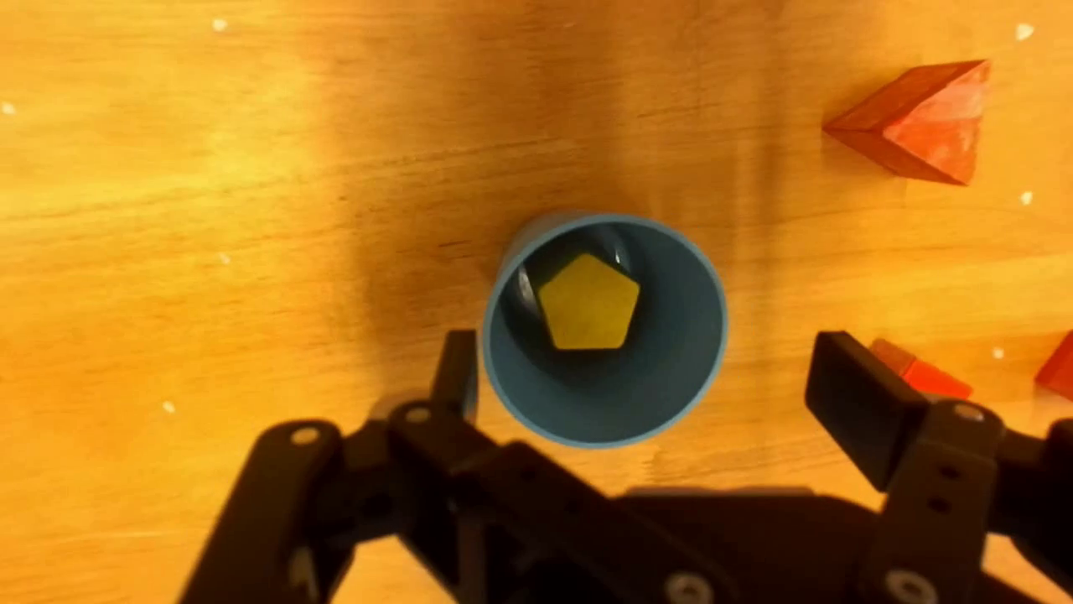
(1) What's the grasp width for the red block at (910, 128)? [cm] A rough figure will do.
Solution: about 5 cm
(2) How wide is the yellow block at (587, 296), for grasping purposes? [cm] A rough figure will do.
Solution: about 4 cm
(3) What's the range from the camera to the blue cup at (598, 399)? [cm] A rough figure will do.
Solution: about 22 cm
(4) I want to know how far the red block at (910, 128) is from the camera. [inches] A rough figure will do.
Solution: about 9 in
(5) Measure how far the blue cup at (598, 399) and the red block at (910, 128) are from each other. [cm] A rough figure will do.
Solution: about 15 cm
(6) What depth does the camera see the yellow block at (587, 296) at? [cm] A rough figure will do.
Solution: about 24 cm
